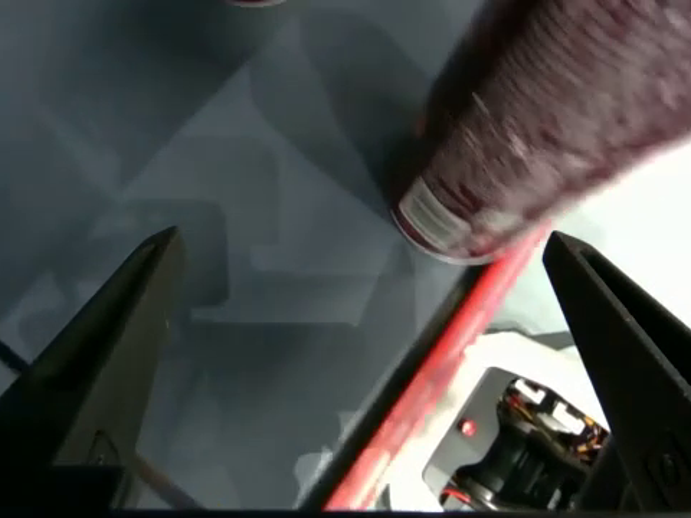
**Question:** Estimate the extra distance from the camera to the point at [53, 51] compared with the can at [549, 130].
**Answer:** The gap is 10.0 cm.

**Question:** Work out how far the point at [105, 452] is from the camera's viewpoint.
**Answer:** Approximately 8.0 cm.

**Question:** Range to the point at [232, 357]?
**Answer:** Somewhere near 18.7 cm.

